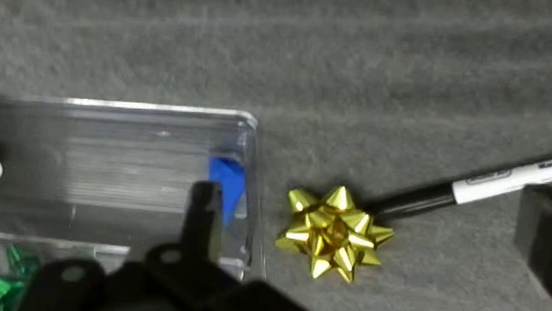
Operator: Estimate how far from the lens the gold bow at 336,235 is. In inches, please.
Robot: 13.5 in
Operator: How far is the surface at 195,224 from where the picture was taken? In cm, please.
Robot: 13.1 cm
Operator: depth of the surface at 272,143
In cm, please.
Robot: 31.7 cm
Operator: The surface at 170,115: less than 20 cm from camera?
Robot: no
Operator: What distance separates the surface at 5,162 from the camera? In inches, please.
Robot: 14.1 in
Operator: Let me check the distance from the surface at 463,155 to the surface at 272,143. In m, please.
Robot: 0.106 m
